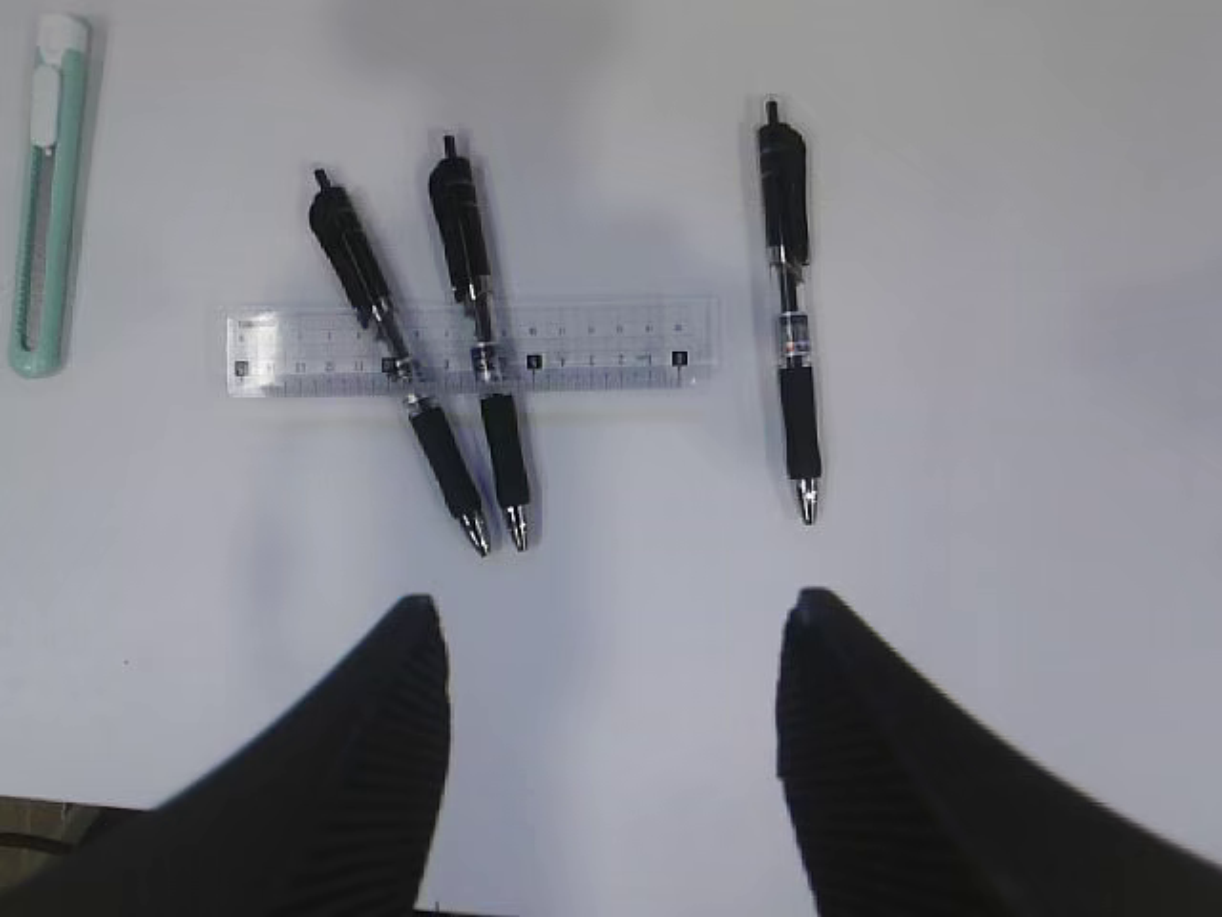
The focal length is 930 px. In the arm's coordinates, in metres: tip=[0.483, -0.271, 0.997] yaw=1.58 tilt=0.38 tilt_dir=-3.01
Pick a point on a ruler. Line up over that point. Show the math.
Ruler: pixel (575, 344)
Spot straight below the gripper: (623, 467)
Offset right in the picture ≈ -0.017 m
Offset up in the picture ≈ 0.043 m
Picture right, in the arm's axes = (cos(yaw), sin(yaw)) = (cos(1.58), sin(1.58)) = (-0.009, 1.000)
Picture up, in the arm's axes = (-sin(yaw), cos(yaw)) = (-1.000, -0.009)
Move = offset right × picture right + offset up × picture up = -0.017 × (-0.009, 1.000) + 0.043 × (-1.000, -0.009) = (-0.043, -0.017) m
Goal = tip + move = (0.483, -0.271) + (-0.043, -0.017) = (0.440, -0.288) m
Distance to move = √((-0.043)² + (-0.017)²) = 0.046 m
Already lined up (within 0.02 m)? 0.046 ≥ 0.02, so no
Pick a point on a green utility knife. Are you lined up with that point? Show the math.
Green utility knife: pixel (58, 106)
Spot straight below the gripper: (623, 467)
Offset right in the picture ≈ -0.198 m
Offset up in the picture ≈ 0.127 m
Picture right, in the arm's axes = (cos(yaw), sin(yaw)) = (cos(1.58), sin(1.58)) = (-0.009, 1.000)
Picture up, in the arm's axes = (-sin(yaw), cos(yaw)) = (-1.000, -0.009)
Move = offset right × picture right + offset up × picture up = -0.198 × (-0.009, 1.000) + 0.127 × (-1.000, -0.009) = (-0.125, -0.199) m
Goal = tip + move = (0.483, -0.271) + (-0.125, -0.199) = (0.358, -0.470) m
Distance to move = √((-0.125)² + (-0.199)²) = 0.235 m
Lined up (within 0.02 m)? 0.235 ≥ 0.02, so no
